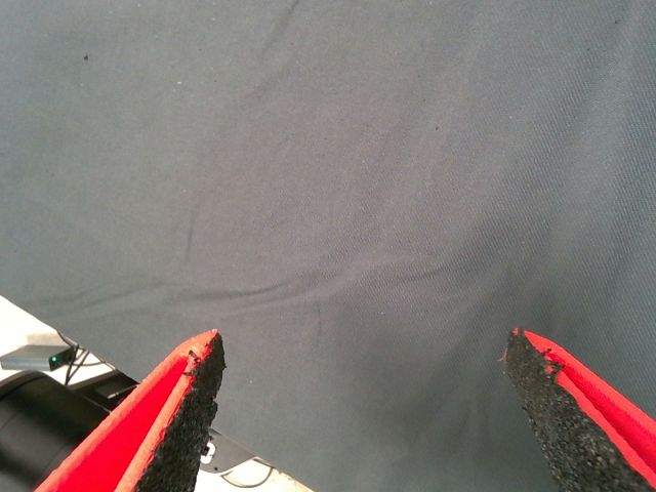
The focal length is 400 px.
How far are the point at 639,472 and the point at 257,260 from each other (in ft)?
0.51

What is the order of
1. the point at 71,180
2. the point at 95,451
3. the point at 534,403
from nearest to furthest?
the point at 95,451 < the point at 534,403 < the point at 71,180

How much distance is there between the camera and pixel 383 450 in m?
0.19

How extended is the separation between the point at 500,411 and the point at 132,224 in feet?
0.65

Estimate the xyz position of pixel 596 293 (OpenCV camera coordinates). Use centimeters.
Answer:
(10.8, 1.6, 16.0)

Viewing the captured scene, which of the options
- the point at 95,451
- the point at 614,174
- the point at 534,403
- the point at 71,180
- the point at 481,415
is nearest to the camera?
the point at 95,451

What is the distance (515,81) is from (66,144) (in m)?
0.21

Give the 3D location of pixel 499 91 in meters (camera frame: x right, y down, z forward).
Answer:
(0.067, -0.064, 0.156)

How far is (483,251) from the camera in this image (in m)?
0.17

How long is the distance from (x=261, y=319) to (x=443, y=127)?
0.12 m

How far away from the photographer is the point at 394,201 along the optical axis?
0.562 feet

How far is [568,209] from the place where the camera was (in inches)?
6.18

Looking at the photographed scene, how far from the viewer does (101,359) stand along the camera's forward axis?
21.8cm

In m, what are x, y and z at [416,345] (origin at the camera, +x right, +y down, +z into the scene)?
(0.039, 0.042, 0.180)

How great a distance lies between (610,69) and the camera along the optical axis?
14.7cm

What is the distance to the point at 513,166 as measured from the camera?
0.16m

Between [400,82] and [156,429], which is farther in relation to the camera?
[400,82]

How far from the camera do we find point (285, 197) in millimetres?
181

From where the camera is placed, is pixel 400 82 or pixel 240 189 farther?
pixel 240 189

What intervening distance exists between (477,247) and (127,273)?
0.17 metres

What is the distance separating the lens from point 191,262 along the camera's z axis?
0.646ft

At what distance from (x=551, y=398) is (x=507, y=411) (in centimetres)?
11.1

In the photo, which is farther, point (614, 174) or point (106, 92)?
point (106, 92)
